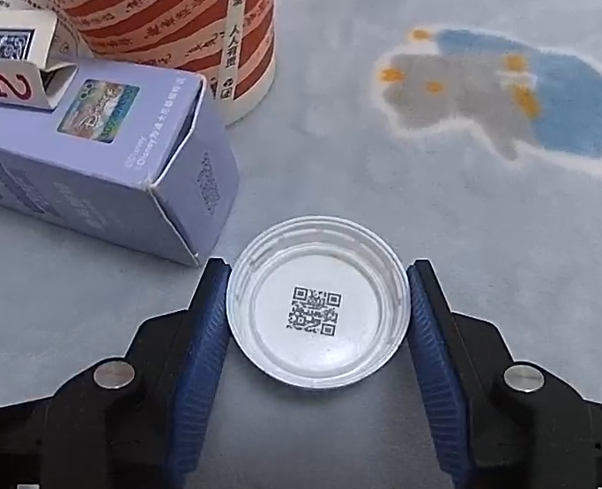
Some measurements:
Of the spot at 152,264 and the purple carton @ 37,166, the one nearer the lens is the purple carton @ 37,166.
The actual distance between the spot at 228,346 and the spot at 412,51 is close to eleven centimetres.
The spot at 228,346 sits thirteen centimetres from the camera.
